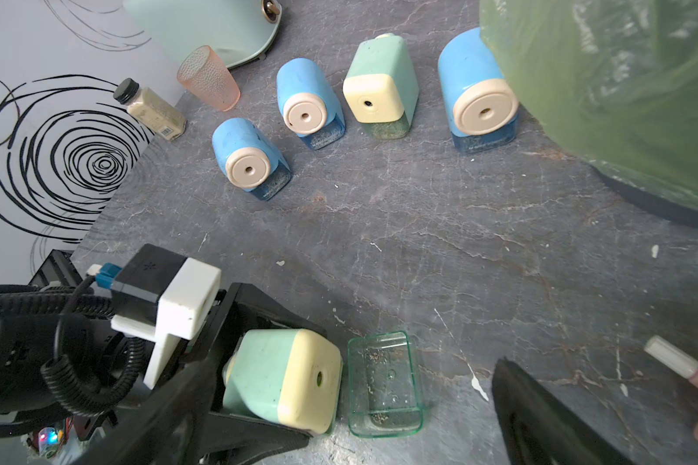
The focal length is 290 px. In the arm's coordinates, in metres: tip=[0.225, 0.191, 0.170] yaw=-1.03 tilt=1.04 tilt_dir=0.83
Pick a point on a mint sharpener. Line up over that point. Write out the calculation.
Mint sharpener: at (278, 374)
Spot straight below the gripper: (447, 380)
Gap right in the image ≈ -0.092 m
Gap up in the image ≈ 0.003 m
Image right, in the arm's axes = (cos(yaw), sin(yaw)) = (cos(-1.03), sin(-1.03)) = (0.515, -0.857)
Image up, in the arm's axes = (-sin(yaw), cos(yaw)) = (0.857, 0.515)
Move = gap right * image right + gap up * image up = -0.092 * (0.515, -0.857) + 0.003 * (0.857, 0.515) = (-0.045, 0.080) m
Target = tip + move = (0.225, 0.191) + (-0.045, 0.080) = (0.180, 0.271) m
Distance to move = sqrt((-0.045)^2 + 0.080^2) = 0.092 m
Lined up before the move (within 0.02 m)? 0.092 >= 0.02, so no
